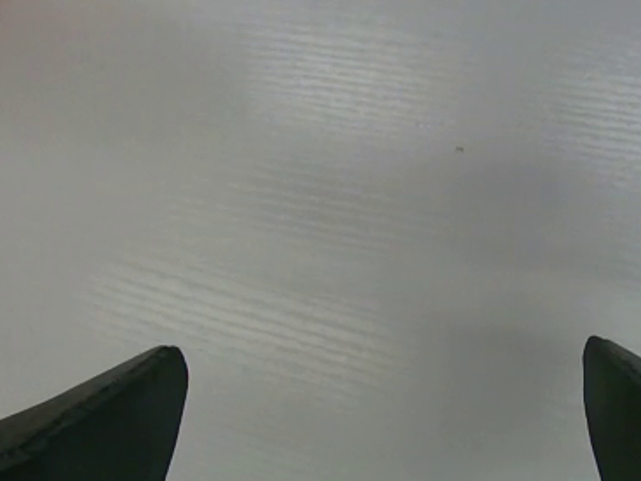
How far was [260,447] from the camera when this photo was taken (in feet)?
0.982

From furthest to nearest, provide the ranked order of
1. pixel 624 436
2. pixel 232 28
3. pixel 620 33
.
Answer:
1. pixel 232 28
2. pixel 620 33
3. pixel 624 436

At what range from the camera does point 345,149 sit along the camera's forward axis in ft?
0.893

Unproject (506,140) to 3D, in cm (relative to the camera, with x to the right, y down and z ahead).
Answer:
(6.9, -3.7, 25.1)

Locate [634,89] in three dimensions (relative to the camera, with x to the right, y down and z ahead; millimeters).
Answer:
(111, -54, 234)

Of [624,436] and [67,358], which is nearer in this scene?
[624,436]

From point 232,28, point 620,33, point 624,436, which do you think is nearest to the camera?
point 624,436

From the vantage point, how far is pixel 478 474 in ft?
0.880

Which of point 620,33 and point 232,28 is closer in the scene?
point 620,33

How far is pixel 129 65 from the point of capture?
0.299 m

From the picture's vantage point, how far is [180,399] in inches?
5.92

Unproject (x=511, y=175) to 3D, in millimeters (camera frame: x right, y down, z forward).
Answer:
(71, -24, 252)

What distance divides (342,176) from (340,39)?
0.052 meters

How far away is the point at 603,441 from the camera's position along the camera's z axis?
0.128 meters

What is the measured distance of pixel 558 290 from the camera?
0.250 metres

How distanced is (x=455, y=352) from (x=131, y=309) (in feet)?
0.471

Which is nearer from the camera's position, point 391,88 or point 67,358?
point 391,88

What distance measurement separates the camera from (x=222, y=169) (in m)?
0.290

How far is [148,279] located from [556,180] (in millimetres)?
176

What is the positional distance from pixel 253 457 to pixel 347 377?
0.059 m

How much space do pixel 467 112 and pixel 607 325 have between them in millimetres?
95

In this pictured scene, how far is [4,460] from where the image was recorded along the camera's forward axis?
9.0 cm

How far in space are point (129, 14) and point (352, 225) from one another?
0.127 m
